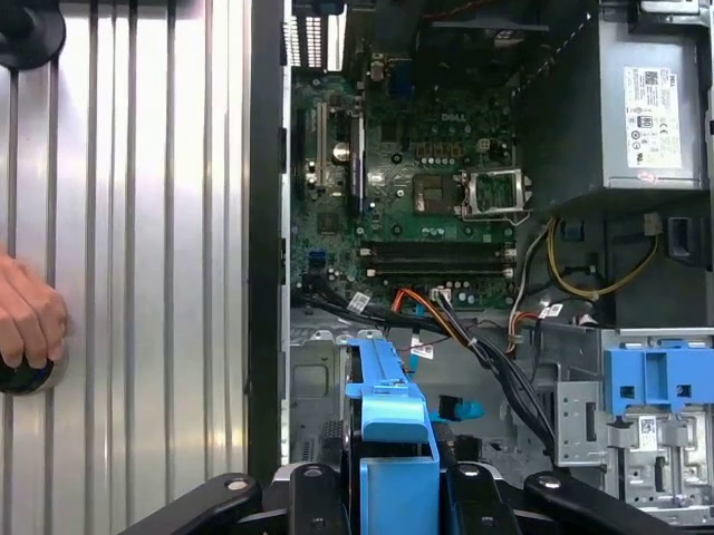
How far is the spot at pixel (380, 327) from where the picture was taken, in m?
0.398 m.
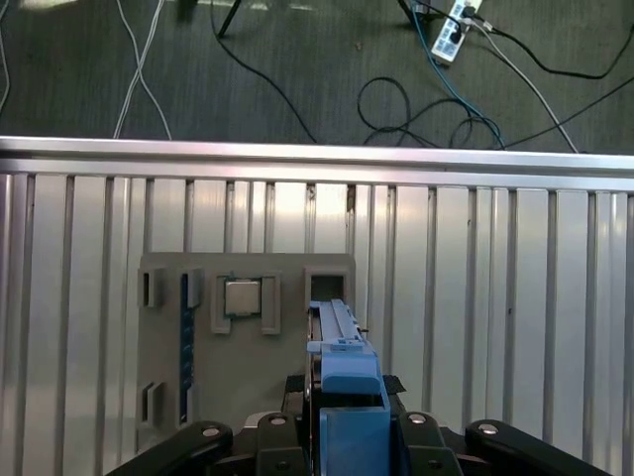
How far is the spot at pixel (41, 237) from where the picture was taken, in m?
0.388 m.
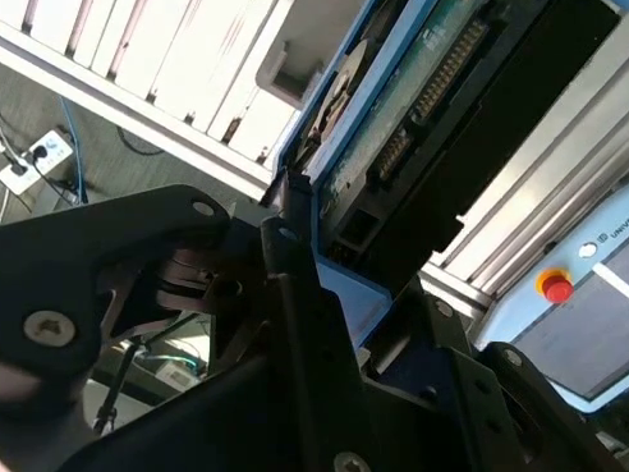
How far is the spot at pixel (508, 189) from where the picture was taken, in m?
0.537 m.
